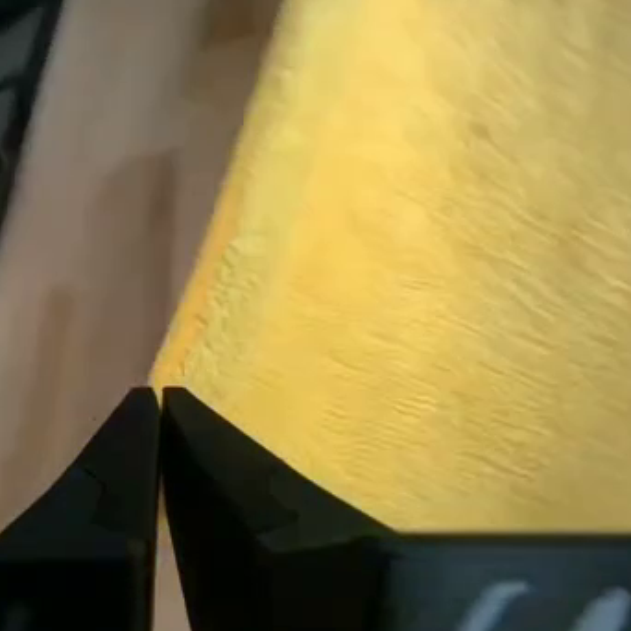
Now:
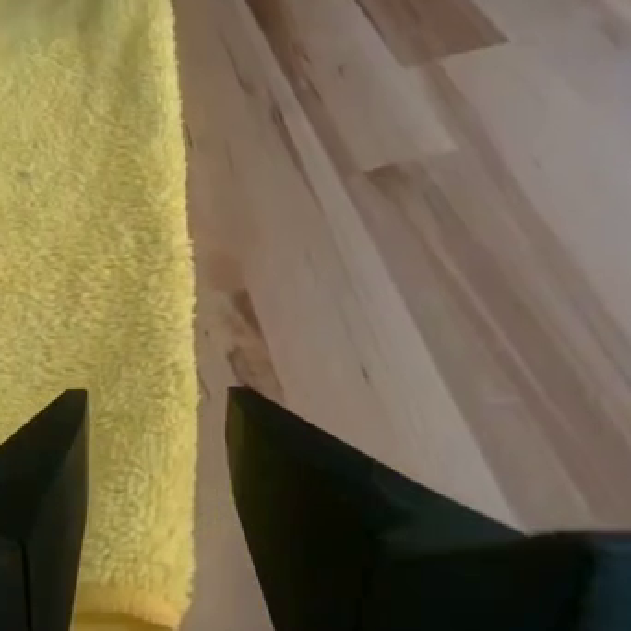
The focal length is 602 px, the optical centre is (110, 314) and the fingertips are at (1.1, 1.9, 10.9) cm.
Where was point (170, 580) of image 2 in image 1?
out of view
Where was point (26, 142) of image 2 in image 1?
[477, 93]
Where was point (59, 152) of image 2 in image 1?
[526, 97]
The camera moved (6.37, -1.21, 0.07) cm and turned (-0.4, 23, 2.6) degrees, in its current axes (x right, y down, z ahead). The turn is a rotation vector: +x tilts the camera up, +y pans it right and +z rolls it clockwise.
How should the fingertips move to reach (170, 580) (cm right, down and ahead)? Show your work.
Match in image 1: out of view, so can't triangulate
Depth ≈ 13.7 cm
Right of the camera = (x - centre x) × depth / focal length = (170 - 110) × 13.7 / 602 = 1.4 cm
Down from the camera = (y - centre y) × depth / focal length = (580 - 314) × 13.7 / 602 = 6.1 cm
Offset = (right, down, depth) - fingertips = (1.4, 6.1, 13.7) - (1.1, 1.9, 10.9) = (0.3, 4.2, 2.8) cm
Between the fingers? no
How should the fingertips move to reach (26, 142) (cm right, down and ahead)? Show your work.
Match in image 1: (477, 93)
Lens distortion: small
With the camera's turn undone = (477, 93) rotated by (0.4, -23, -2.6) degrees = (190, 109)
Shift in x = 190 - 26 = 164 px
Pixels from centre = 190 - 110 = 80 px
Depth = (focal length × move right - pixels from centre × move ahead) / shift = (602 × 6.37 - 80 × 0.07) / 164 = (3834.74 - 5.6) / 164 = 3829.14 / 164 = 23.3 cm
Right of the camera = (x - centre x) × depth / focal length = (26 - 110) × 23.3 / 602 = -3.3 cm
Down from the camera = (y - centre y) × depth / focal length = (142 - 314) × 23.3 / 602 = -6.7 cm
Offset = (right, down, depth) - fingertips = (-3.3, -6.7, 23.3) - (1.1, 1.9, 10.9) = (-4.4, -8.6, 12.4) cm
Between the fingers? no
